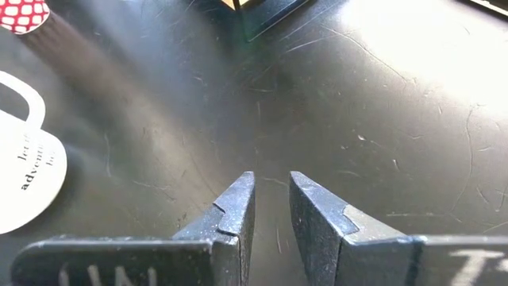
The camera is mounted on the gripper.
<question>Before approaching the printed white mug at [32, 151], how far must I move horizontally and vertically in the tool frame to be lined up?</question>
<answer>Left 19.6 cm and down 2.5 cm.</answer>
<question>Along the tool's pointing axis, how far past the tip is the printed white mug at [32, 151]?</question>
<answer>10.2 cm.</answer>
